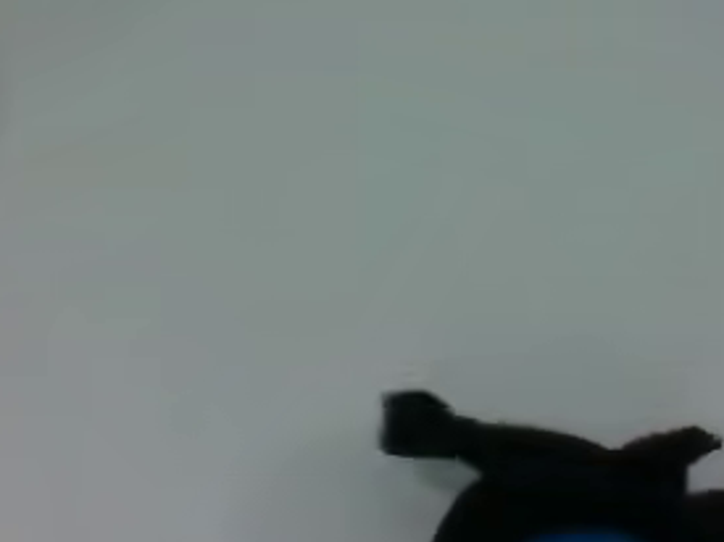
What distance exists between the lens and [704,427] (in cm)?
25.2

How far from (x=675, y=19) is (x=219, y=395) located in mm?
119

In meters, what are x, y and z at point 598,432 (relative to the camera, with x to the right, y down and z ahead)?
(0.037, 0.025, 0.254)

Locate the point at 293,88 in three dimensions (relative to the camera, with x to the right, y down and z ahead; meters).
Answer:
(-0.013, -0.036, 0.307)

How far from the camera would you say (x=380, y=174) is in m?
0.292

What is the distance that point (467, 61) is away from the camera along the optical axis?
0.307 m

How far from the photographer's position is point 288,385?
0.265 meters

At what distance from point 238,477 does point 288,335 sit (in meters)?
0.028

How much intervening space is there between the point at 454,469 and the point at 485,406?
14mm

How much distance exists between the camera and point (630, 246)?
0.915 ft

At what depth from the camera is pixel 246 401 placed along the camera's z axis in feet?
0.867

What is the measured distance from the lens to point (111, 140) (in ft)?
0.999

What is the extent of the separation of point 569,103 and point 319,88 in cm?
4.8

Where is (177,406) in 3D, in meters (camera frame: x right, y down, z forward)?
(-0.030, 0.022, 0.265)

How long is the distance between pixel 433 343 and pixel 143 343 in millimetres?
49

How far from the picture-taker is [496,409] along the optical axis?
0.261 metres

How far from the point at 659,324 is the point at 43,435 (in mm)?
103

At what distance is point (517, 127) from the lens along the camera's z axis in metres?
0.294
